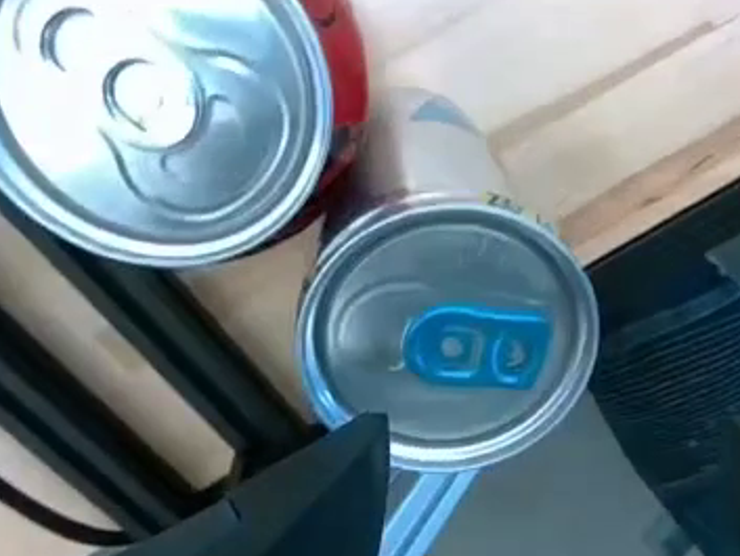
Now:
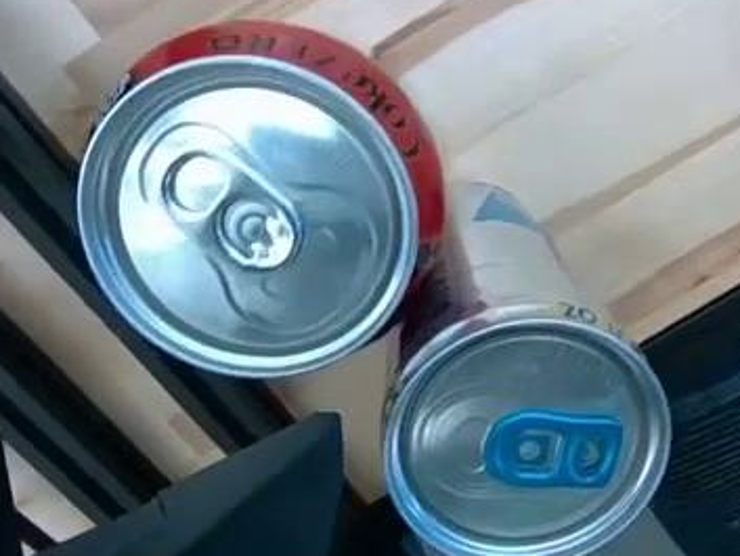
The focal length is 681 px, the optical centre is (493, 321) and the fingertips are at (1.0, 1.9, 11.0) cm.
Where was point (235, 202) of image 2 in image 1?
[127, 67]
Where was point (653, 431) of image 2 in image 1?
[581, 328]
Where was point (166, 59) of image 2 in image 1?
out of view
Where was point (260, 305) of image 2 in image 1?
[162, 186]
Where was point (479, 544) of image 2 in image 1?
[401, 441]
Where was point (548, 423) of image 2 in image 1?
[471, 319]
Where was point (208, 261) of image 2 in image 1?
[99, 133]
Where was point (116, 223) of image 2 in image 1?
out of view
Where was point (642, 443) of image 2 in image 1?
[570, 341]
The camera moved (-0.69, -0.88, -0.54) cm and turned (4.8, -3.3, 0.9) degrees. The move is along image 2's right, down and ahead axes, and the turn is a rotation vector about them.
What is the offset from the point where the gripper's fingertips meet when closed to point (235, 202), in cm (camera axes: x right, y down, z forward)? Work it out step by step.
Match in image 1: (127, 67)
Lens distortion: small
With the camera's turn undone = (127, 67) rotated by (-4.8, 3.3, -0.9) degrees = (182, 141)
Parallax in y = 141 - 202 = -61 px
Pixels from centre = 141 - 321 = -180 px
Depth = (focal length * move down - pixels from centre * move ahead) / parallax = (681 * (-0.88) - (-180) * (-0.54)) / (-61) = (-599.28 - 97.2) / (-61) = -696.48 / (-61) = 11.4 cm
Right of the camera = (x - centre x) * depth / focal length = (235 - 493) * 11.4 / 681 = -4.3 cm
Down from the camera = (y - centre y) * depth / focal length = (202 - 321) * 11.4 / 681 = -2.0 cm
From the fingertips = (right, down, depth) - fingertips = (-4.3, -2.0, 11.4) - (1.0, 1.9, 11.0) = (-5.3, -3.9, 0.4) cm
Between the fingers? no
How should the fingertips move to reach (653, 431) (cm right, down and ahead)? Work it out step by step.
Match in image 1: (581, 328)
Lens distortion: small
With the camera's turn undone = (581, 328) rotated by (-4.8, 3.3, -0.9) degrees = (622, 384)
Parallax in y = 384 - 431 = -47 px
Pixels from centre = 384 - 321 = 63 px
Depth = (focal length * move down - pixels from centre * move ahead) / parallax = (681 * (-0.88) - 63 * (-0.54)) / (-47) = (-599.28 - (-34.02)) / (-47) = -565.26 / (-47) = 12.0 cm
Right of the camera = (x - centre x) * depth / focal length = (653 - 493) * 12.0 / 681 = 2.8 cm
Down from the camera = (y - centre y) * depth / focal length = (431 - 321) * 12.0 / 681 = 1.9 cm
From the fingertips = (right, down, depth) - fingertips = (2.8, 1.9, 12.0) - (1.0, 1.9, 11.0) = (1.8, 0.0, 1.0) cm
Between the fingers? maybe
